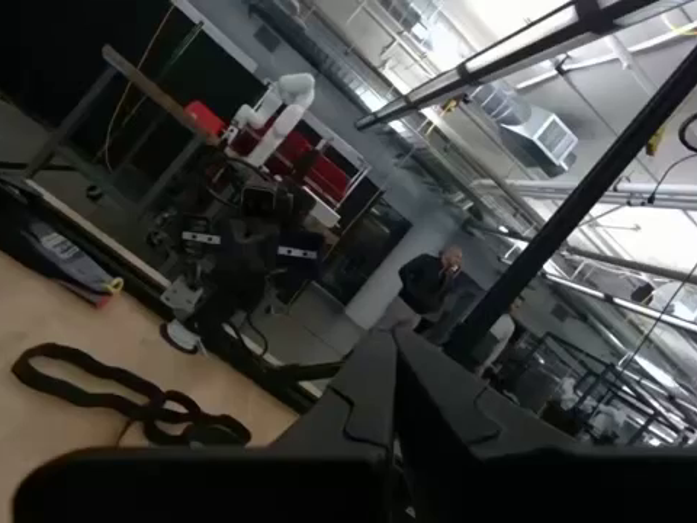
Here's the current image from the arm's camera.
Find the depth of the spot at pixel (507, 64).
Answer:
roughly 2.61 m
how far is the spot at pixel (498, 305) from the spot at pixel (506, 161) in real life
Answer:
roughly 4.32 m
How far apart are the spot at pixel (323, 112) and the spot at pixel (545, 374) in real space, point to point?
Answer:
roughly 3.43 m
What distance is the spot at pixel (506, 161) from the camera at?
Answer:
roughly 4.76 m
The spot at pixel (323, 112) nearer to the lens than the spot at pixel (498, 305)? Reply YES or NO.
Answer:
NO
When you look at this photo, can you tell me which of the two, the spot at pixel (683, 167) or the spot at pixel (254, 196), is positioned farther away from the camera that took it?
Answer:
the spot at pixel (683, 167)
